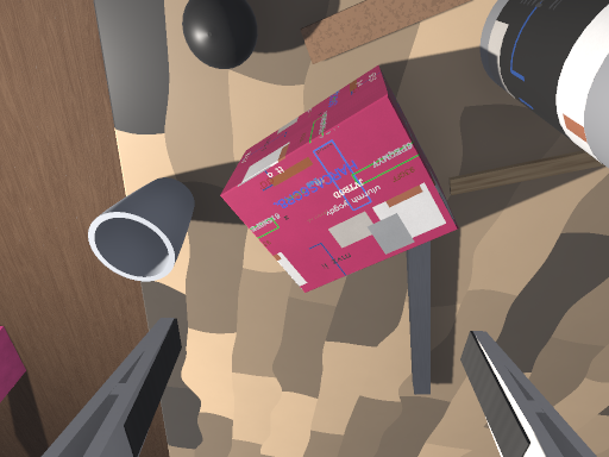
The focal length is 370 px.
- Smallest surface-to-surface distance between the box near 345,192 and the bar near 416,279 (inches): 0.2
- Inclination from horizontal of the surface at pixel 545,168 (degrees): 1
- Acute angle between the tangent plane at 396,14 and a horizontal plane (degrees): 0
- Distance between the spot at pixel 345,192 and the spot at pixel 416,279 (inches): 5.1
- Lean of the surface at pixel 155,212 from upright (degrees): 6
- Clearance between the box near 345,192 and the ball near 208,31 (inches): 1.8
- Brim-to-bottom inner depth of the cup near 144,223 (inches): 2.4
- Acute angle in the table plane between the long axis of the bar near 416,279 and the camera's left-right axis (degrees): 79
